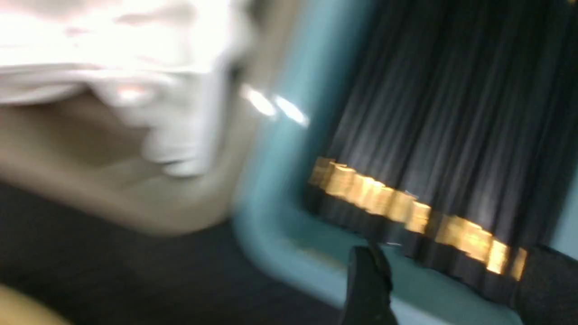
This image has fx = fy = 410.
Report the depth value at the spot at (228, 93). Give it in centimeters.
Around 21.7 centimeters.
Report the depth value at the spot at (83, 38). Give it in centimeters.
Around 20.3 centimeters.
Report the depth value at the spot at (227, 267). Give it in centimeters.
Around 27.5 centimeters.
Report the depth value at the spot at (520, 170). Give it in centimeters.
Around 26.4 centimeters.
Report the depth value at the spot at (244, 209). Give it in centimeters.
Around 18.8 centimeters.
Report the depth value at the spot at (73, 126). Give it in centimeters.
Around 23.0 centimeters.
